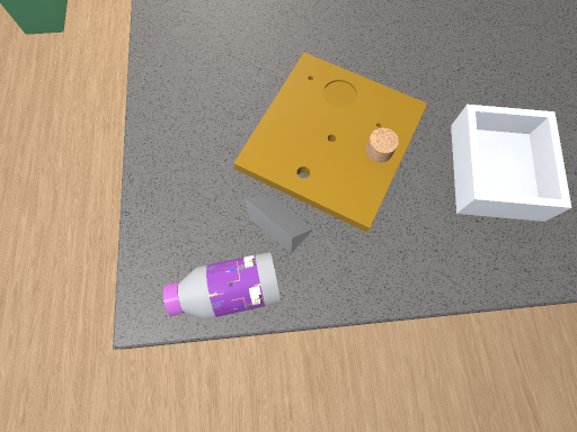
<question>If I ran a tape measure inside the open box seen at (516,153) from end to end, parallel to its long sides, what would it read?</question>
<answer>approx. 97mm</answer>
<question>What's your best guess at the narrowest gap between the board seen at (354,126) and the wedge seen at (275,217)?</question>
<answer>approx. 8mm</answer>
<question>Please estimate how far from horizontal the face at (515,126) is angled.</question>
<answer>approx. 89°</answer>
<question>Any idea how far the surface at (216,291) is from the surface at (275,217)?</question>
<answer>approx. 87mm</answer>
